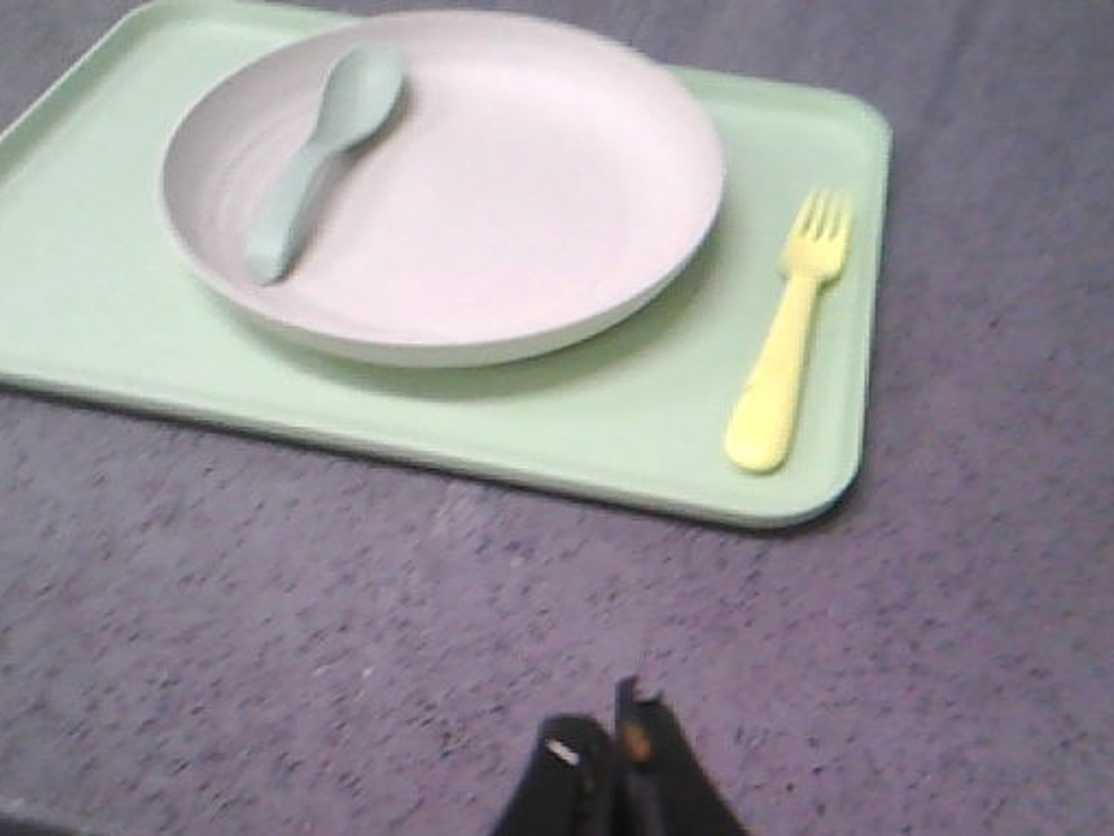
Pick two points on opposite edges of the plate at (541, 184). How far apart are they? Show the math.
True size ≈ 22.0 cm
Opposite edges: (160, 189), (721, 189)
Size in the image = 721 − 160 = 561 px
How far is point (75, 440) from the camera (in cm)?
37.3
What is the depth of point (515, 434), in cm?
38.1
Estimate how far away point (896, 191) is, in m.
0.493
